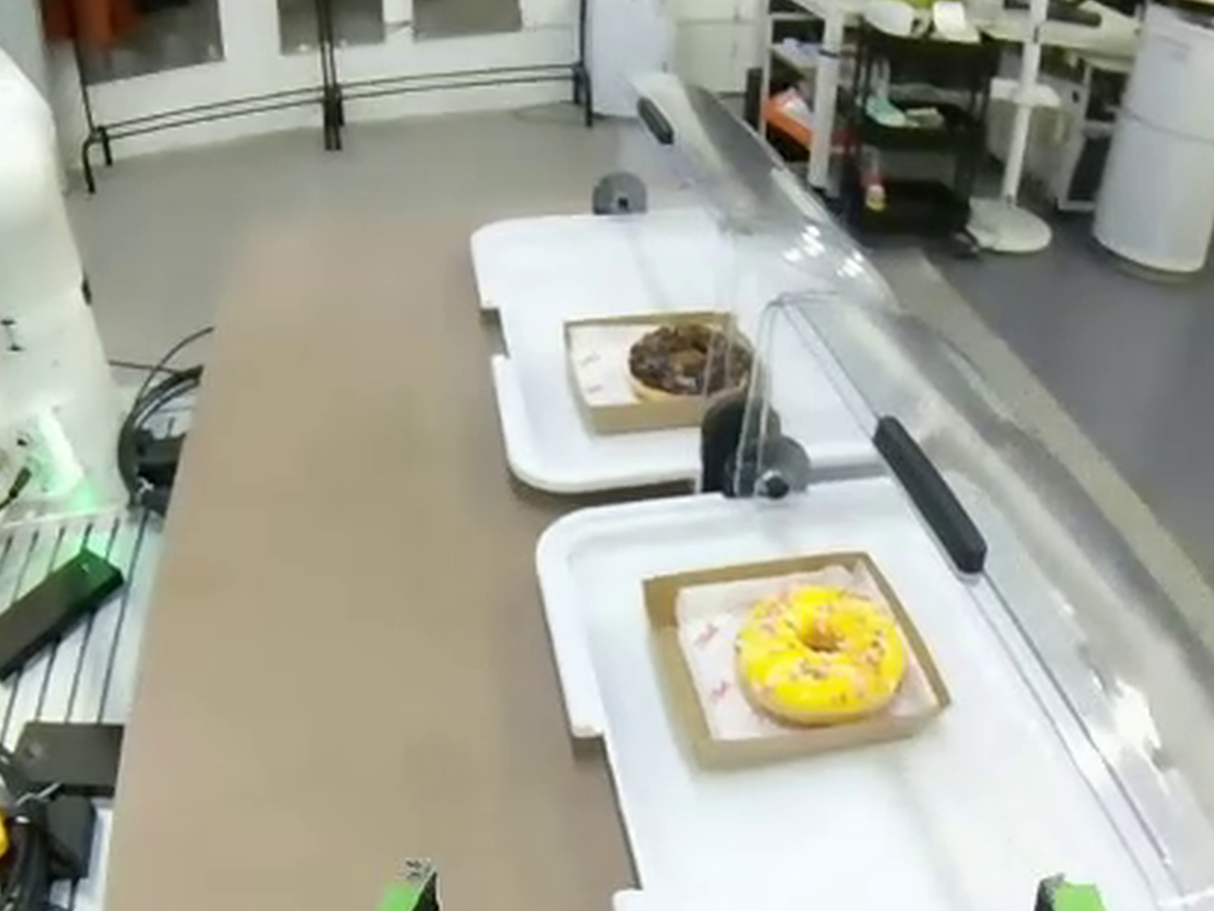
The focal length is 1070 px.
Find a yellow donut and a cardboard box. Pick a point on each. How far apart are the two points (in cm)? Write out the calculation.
Yellow donut: pixel (817, 650), depth ≈ 59.7 cm
Cardboard box: pixel (791, 744), depth ≈ 54.6 cm
Gap in the image plane ≈ 5.0 cm
Depth gap = 59.7 − 54.6 = 5.1 cm
Total distance = √(gap in the image plane² + depth gap²) = √(5.0² + 5.1²) = 7.1 cm
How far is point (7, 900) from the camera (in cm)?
60.5
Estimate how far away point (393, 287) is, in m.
0.96
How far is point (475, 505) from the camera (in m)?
0.72
